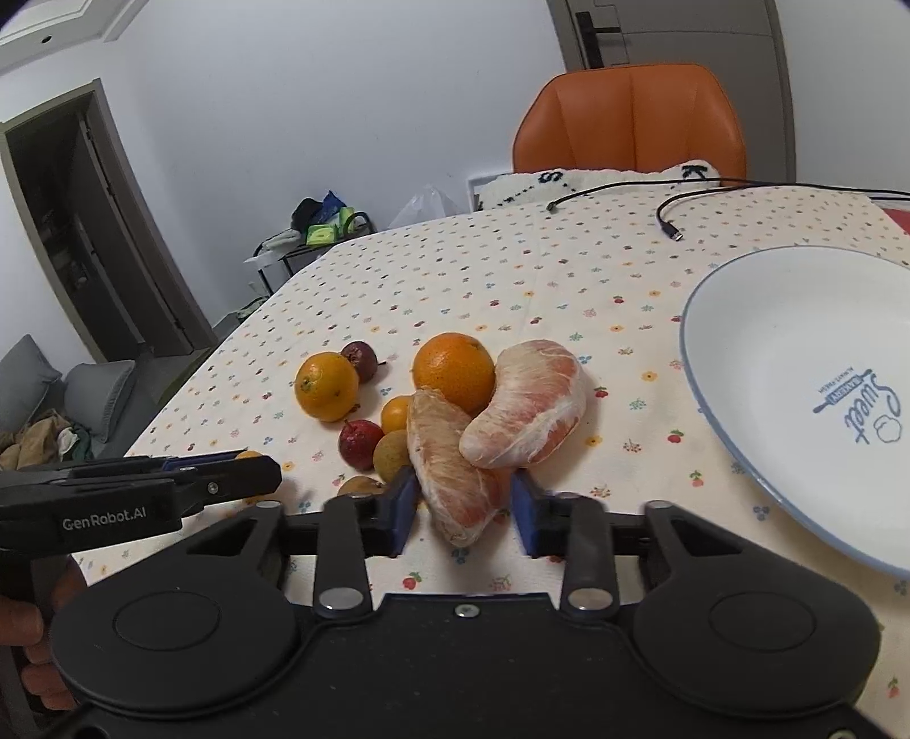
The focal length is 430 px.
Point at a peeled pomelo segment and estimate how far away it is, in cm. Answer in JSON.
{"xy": [538, 401], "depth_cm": 17.9}
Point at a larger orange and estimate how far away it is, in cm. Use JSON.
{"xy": [327, 383], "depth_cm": 22.6}
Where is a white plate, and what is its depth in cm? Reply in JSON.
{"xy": [794, 340], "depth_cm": 17.5}
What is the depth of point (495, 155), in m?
1.553
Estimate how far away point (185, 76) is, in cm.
147.1
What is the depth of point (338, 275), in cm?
45.3
